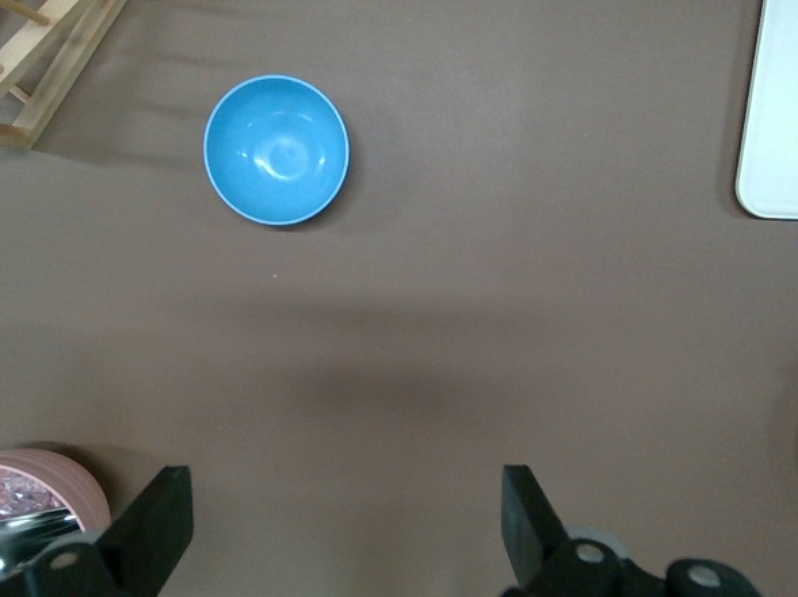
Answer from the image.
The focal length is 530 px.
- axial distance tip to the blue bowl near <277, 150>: 37.2cm
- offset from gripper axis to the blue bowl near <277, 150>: Left by 9.5cm / up by 15.7cm
